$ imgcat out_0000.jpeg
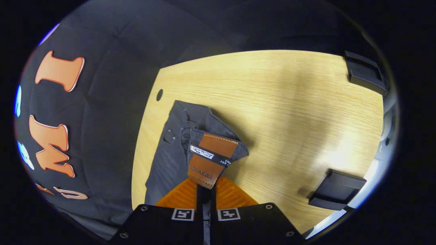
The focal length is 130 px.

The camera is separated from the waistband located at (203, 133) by 150mm.
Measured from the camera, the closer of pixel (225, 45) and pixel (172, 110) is pixel (172, 110).
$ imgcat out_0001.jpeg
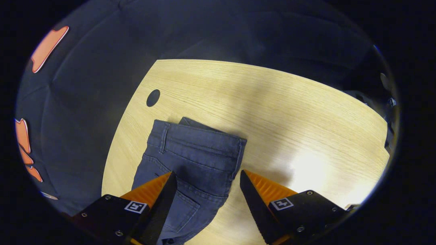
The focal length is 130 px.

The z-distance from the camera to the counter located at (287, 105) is 166mm.
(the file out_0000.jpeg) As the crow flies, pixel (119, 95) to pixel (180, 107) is 362mm.
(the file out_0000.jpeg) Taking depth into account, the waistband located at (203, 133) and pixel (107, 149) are 630mm apart.
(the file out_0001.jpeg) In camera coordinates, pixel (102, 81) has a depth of 243mm.
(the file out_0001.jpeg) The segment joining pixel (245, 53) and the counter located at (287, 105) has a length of 442mm.
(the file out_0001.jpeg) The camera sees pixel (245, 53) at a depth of 481mm.
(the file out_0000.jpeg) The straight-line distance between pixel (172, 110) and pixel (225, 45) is 510mm.
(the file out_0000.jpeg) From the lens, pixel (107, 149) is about 462mm away.
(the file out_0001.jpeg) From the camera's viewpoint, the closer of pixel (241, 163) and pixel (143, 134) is pixel (241, 163).
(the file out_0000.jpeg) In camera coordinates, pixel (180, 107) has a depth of 320mm.
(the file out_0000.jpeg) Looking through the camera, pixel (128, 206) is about 647mm away.
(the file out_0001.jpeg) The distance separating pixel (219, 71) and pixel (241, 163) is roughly 193mm.
